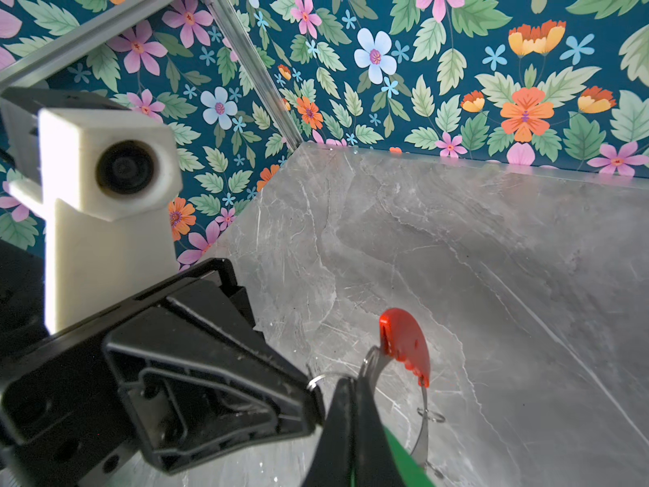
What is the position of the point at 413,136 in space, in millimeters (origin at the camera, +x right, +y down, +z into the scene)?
(188, -211, 549)

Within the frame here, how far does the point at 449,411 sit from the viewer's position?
0.957 feet

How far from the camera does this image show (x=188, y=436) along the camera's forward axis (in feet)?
0.400

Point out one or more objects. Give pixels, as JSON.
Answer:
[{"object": "key", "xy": [401, 462]}]

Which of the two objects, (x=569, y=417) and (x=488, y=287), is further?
(x=488, y=287)

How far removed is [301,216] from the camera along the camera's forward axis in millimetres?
594

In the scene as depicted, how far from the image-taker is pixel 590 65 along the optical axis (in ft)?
0.978

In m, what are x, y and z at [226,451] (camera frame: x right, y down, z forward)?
(-0.038, 0.077, 0.115)

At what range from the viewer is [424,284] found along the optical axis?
38.4 centimetres

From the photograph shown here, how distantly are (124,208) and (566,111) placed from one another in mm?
506

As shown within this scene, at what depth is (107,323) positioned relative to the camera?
11.5 cm

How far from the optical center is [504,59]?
35.3cm

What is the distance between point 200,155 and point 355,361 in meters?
0.580

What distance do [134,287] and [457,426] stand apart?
1.038ft

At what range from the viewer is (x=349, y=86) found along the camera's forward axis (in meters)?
0.563

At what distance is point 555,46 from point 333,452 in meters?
0.469

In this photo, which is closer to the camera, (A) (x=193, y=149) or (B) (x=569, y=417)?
(B) (x=569, y=417)

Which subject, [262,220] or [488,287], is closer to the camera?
[488,287]
